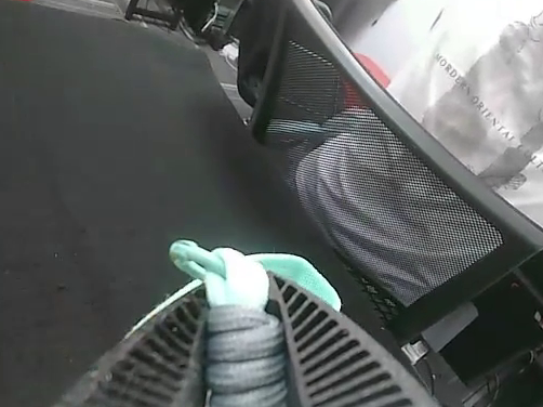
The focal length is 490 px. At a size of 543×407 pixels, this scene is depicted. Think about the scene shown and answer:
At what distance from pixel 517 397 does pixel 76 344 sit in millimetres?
1339

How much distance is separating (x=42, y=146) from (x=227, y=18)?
5.394ft

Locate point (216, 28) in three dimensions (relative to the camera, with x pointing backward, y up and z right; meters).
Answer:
(-1.965, 0.696, -0.217)

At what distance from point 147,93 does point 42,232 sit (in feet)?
0.867

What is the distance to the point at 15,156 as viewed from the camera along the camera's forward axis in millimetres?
444

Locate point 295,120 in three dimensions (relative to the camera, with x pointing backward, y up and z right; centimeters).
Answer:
(-73.3, 12.4, 3.6)

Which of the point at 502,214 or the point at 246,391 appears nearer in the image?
the point at 246,391

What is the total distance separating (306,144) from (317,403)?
26.40 inches

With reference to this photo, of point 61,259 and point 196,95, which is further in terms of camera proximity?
point 196,95

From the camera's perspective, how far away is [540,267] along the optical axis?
121.3cm

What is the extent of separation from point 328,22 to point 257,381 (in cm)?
57.0

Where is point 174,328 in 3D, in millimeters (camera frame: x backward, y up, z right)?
(-106, -27, -21)

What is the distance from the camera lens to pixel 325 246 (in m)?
0.597

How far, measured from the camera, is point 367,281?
0.713m

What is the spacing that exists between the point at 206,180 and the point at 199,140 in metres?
0.070

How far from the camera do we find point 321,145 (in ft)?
2.371

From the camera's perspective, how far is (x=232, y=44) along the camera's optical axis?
2009 mm

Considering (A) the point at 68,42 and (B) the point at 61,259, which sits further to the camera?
(A) the point at 68,42

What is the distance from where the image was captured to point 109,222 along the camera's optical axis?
0.450m

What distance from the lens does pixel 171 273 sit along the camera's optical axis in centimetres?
44.8

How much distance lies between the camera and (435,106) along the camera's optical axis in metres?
0.714

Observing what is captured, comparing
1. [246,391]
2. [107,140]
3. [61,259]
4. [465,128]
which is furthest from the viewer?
[465,128]

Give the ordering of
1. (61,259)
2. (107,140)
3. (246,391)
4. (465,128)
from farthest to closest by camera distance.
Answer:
1. (465,128)
2. (107,140)
3. (61,259)
4. (246,391)
